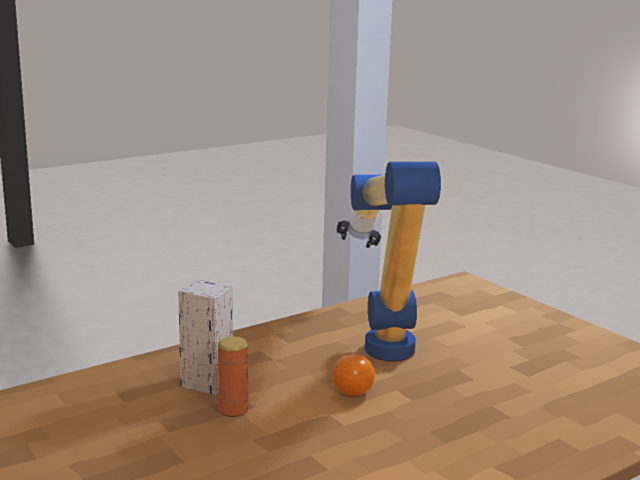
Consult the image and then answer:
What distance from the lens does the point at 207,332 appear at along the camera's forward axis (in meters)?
1.631

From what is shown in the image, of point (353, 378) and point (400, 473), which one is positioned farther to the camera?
point (353, 378)

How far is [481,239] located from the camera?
4779mm

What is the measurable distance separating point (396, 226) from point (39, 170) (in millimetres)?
4757

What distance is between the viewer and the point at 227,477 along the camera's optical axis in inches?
55.49

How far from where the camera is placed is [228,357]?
155.0 cm

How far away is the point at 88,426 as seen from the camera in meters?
1.547

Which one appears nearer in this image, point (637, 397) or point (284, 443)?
point (284, 443)

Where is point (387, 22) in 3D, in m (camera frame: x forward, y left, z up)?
(3.258, -0.244, 0.786)

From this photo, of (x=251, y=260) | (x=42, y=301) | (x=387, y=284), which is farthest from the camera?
(x=251, y=260)

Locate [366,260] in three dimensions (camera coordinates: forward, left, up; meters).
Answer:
(3.510, -0.181, -0.080)

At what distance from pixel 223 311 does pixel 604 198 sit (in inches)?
175.60

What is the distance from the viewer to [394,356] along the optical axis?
1810 millimetres

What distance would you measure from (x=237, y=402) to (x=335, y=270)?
1.985m

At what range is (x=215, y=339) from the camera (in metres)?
1.631

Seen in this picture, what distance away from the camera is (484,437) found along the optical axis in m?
1.544

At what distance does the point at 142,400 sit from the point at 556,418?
2.450ft

